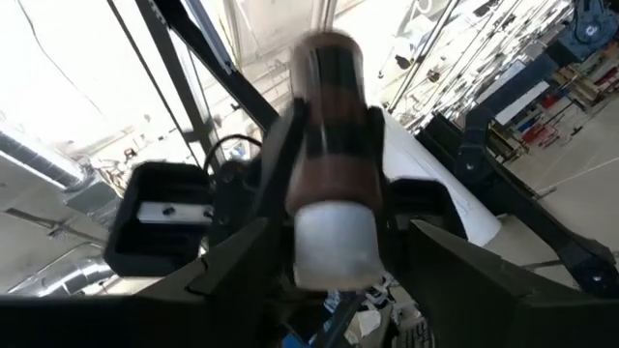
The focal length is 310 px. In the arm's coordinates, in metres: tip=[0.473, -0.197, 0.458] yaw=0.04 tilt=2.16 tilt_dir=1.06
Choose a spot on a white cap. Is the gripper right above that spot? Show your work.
White cap: pixel (338, 265)
Where the gripper would land: (341, 231)
Gap right in the image ≈ -0.011 m
Gap up in the image ≈ -0.017 m
Image right, in the arm's axes = (cos(yaw), sin(yaw)) = (cos(0.04), sin(0.04)) = (0.999, 0.040)
Image up, in the arm's axes = (-sin(yaw), cos(yaw)) = (-0.040, 0.999)
Move = gap right * image right + gap up * image up = -0.011 * (0.999, 0.040) + (-0.017) * (-0.040, 0.999) = (-0.010, -0.017) m
Target = tip + move = (0.473, -0.197) + (-0.010, -0.017) = (0.463, -0.214) m
Length of the move = sqrt((-0.010)^2 + (-0.017)^2) = 0.01972 m
Lined up (within 0.02 m)? 0.01972 < 0.02, so yes
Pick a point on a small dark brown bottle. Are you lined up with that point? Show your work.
Small dark brown bottle: pixel (334, 201)
Where the gripper would land: (341, 231)
Gap right in the image ≈ 0.000 m
Gap up in the image ≈ -0.018 m, after correcting for the viewing angle (in raw pixels, the point is above the landing spot)
Image right, in the arm's axes = (cos(yaw), sin(yaw)) = (cos(0.04), sin(0.04)) = (0.999, 0.040)
Image up, in the arm's axes = (-sin(yaw), cos(yaw)) = (-0.040, 0.999)
Move = gap right * image right + gap up * image up = 0.000 * (0.999, 0.040) + (-0.018) * (-0.040, 0.999) = (0.001, -0.018) m
Target = tip + move = (0.473, -0.197) + (0.001, -0.018) = (0.474, -0.215) m
Length of the move = sqrt(0.001^2 + (-0.018)^2) = 0.018 m
Lined up (within 0.02 m)? 0.018 < 0.02, so yes
